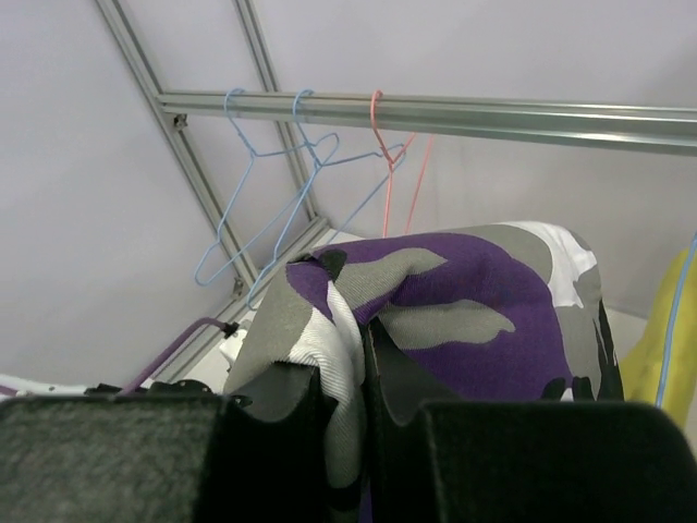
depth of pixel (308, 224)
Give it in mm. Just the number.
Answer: 1200
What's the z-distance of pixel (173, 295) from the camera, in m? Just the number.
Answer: 0.952
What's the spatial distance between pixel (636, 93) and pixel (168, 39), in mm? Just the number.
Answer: 796
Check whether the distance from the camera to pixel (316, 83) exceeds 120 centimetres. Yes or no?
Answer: no
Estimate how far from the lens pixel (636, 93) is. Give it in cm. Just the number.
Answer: 58.9
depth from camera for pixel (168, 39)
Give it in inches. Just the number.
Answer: 31.4
